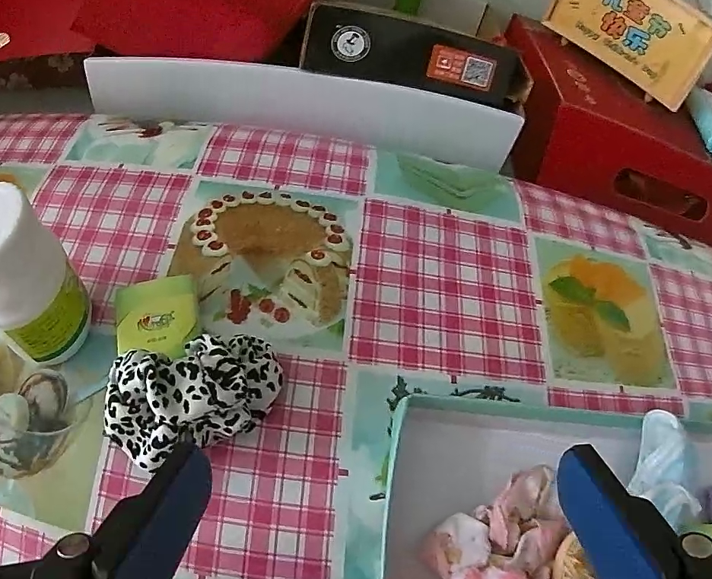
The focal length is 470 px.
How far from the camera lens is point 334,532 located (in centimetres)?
20.3

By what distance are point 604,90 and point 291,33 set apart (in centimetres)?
34.1

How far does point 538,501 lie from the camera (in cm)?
19.7

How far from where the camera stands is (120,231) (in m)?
0.280

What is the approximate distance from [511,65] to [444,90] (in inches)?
2.52

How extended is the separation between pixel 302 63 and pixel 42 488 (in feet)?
1.130

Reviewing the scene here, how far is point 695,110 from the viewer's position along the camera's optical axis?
45.0 cm

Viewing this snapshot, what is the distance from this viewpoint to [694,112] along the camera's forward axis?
1.490 ft

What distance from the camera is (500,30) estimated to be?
56.2cm

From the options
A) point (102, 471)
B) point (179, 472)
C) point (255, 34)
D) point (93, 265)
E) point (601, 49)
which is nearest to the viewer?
point (179, 472)

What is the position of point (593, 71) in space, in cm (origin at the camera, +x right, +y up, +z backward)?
(27.7, 26.5, -46.1)

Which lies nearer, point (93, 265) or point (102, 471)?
point (102, 471)

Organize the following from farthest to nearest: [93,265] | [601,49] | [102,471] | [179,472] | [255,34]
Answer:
1. [601,49]
2. [255,34]
3. [93,265]
4. [102,471]
5. [179,472]

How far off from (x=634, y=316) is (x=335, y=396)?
233mm

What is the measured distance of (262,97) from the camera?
0.366m

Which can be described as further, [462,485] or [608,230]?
[608,230]

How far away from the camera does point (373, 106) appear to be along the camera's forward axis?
1.207 ft

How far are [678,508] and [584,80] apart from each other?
0.441m

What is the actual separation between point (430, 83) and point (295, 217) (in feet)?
0.559

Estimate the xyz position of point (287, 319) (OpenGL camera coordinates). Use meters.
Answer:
(-0.039, -0.017, -0.264)

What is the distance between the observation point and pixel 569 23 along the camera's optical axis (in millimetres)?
459

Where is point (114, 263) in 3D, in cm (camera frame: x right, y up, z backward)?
(-15.3, 1.8, -26.8)

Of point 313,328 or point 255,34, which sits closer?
point 313,328
